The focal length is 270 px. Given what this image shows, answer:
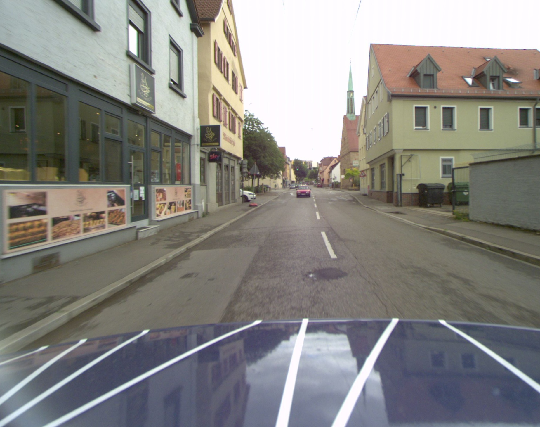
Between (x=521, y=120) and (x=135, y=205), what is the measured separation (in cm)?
2157

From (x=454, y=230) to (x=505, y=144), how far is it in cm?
1194

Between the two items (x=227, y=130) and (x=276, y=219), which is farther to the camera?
(x=227, y=130)

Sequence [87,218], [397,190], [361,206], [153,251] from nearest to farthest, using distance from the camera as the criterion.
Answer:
[87,218]
[153,251]
[397,190]
[361,206]

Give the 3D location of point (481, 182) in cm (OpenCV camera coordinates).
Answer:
(732, -104, 822)

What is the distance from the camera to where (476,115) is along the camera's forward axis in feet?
48.0

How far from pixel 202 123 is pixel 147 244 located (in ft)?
23.9

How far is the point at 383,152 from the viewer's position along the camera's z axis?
18.1 m

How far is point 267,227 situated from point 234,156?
9.47 metres

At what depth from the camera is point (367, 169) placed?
3006 centimetres

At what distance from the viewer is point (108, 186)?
280 inches

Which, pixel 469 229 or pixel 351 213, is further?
pixel 351 213

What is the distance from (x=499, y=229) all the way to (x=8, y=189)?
11.8 metres

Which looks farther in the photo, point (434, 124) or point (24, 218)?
point (434, 124)

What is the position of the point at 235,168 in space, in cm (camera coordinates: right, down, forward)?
(-240, -330, 1947)

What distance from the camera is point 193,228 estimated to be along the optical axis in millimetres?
10436

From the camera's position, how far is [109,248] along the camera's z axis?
689cm

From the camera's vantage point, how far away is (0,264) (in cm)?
483

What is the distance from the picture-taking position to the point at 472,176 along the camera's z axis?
862 centimetres

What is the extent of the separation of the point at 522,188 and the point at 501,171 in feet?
3.09

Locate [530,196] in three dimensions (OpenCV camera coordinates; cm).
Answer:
(716, -42, 639)

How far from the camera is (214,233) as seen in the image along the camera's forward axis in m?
9.41

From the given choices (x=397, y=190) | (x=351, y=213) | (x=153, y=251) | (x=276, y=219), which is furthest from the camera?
(x=397, y=190)
